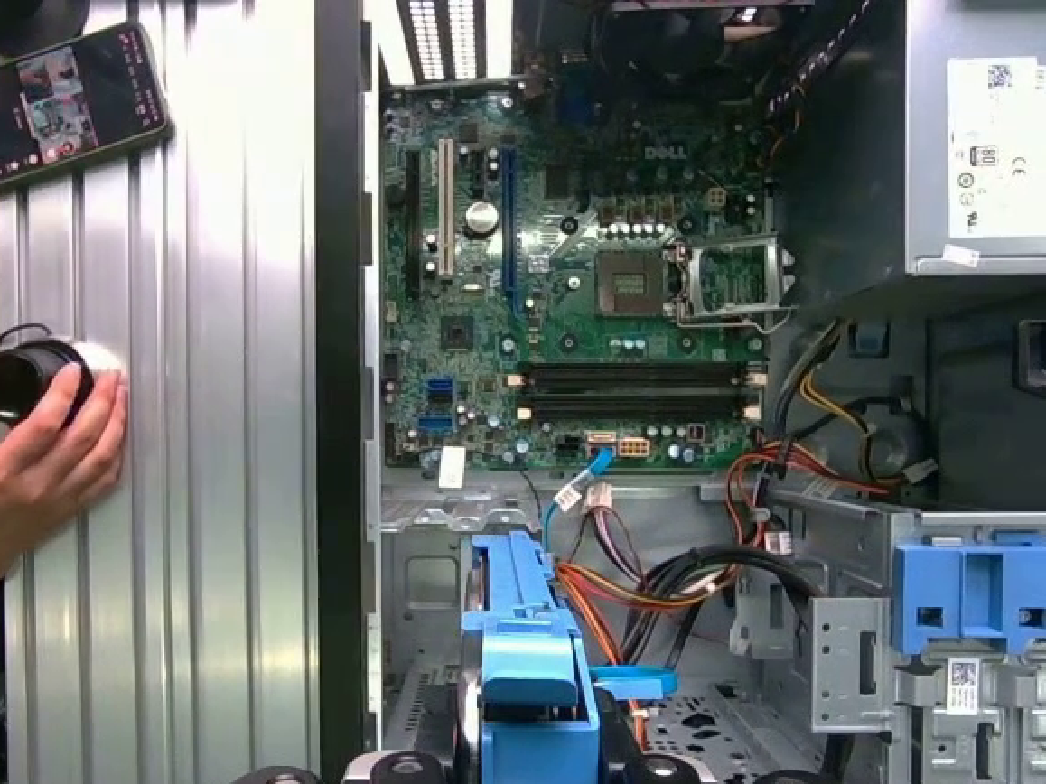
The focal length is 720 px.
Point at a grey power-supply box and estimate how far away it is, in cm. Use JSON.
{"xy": [974, 154], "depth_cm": 30.8}
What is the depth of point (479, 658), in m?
0.142
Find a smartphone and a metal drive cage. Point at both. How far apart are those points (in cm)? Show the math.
Smartphone: at (44, 105), depth ≈ 47.5 cm
Metal drive cage: at (961, 745), depth ≈ 31.0 cm
Offset in the image plane ≈ 61.8 cm
Depth offset = 47.5 - 31.0 = 16.5 cm
Total distance = √(offset in the image plane² + depth offset²) = √(61.8² + 16.5²) = 64.0 cm
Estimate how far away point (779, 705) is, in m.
0.431
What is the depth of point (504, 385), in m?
0.456
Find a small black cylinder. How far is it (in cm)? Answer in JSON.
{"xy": [20, 376], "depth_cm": 44.1}
